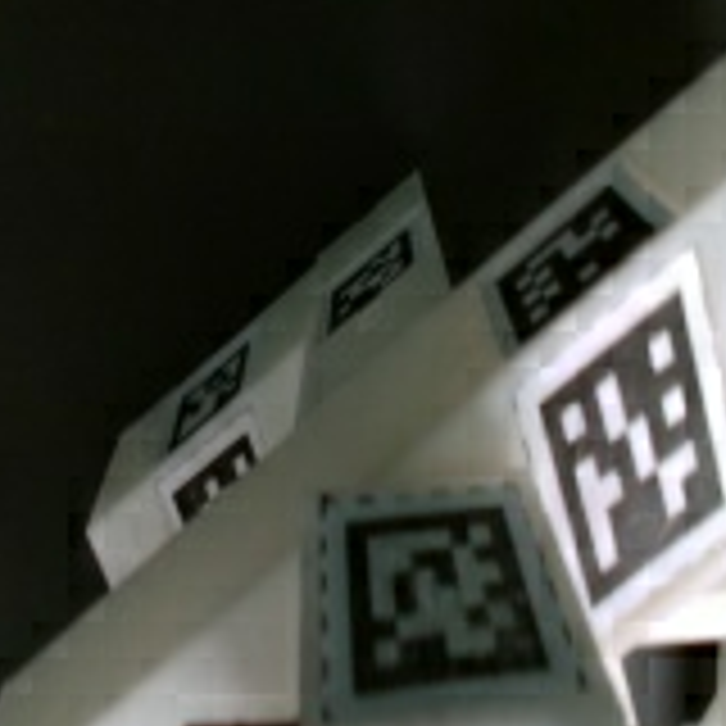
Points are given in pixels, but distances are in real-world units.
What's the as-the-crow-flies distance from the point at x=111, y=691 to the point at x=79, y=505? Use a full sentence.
In the real scene, the point at x=111, y=691 and the point at x=79, y=505 are separated by 110 mm, point to point.
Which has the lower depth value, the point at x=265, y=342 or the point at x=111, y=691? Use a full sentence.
Comparing the point at x=265, y=342 with the point at x=111, y=691, the nearer to the camera is the point at x=111, y=691.
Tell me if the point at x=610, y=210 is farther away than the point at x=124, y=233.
Nope
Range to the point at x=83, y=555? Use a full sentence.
Seen from the camera, the point at x=83, y=555 lies at a depth of 207 mm.
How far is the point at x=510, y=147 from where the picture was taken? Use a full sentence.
The point at x=510, y=147 lies at roughly 187 mm from the camera.
